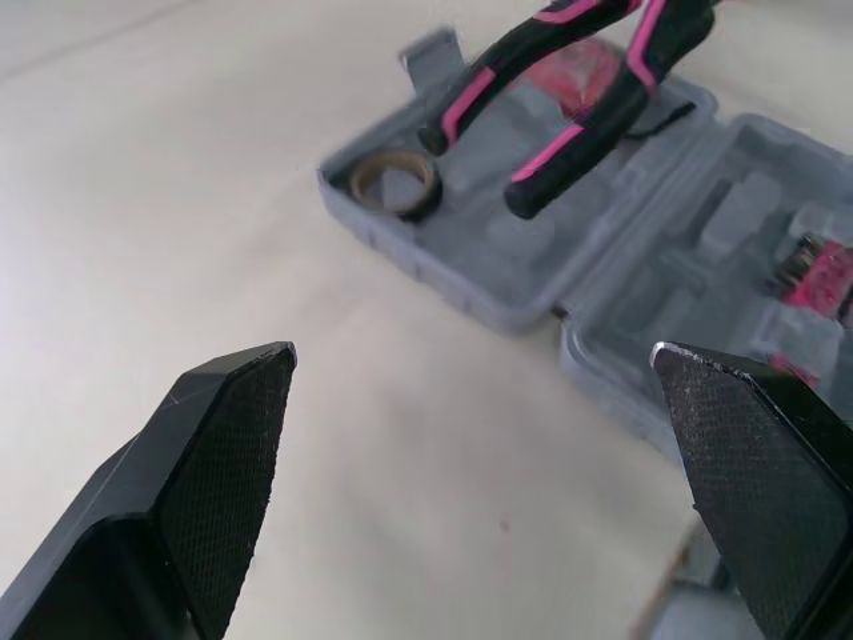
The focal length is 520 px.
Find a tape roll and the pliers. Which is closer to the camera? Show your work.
Tape roll: pixel (368, 172), depth ≈ 24.1 cm
Pliers: pixel (673, 26), depth ≈ 17.2 cm
Compare the depths: 17.2 < 24.1
Answer: pliers
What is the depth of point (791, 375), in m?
0.076
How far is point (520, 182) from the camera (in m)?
0.163
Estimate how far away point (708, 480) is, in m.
0.085
